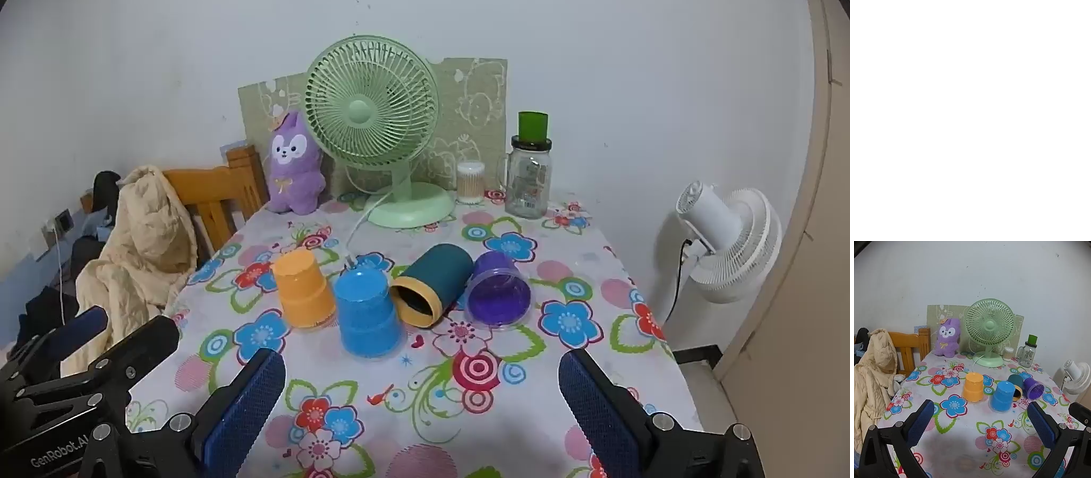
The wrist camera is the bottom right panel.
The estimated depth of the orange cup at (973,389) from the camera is 31.2 centimeters.
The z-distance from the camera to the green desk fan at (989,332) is 45.2 centimeters.
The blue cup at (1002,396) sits 27.7 centimeters from the camera.
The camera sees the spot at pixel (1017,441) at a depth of 21.0 centimeters.
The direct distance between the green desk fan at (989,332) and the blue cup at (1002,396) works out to 27.3 centimeters.
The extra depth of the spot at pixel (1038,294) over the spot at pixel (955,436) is 31.9 centimeters.
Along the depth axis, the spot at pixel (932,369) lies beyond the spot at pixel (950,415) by 20.5 centimeters.
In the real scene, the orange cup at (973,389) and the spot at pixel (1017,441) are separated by 19.0 centimeters, point to point.
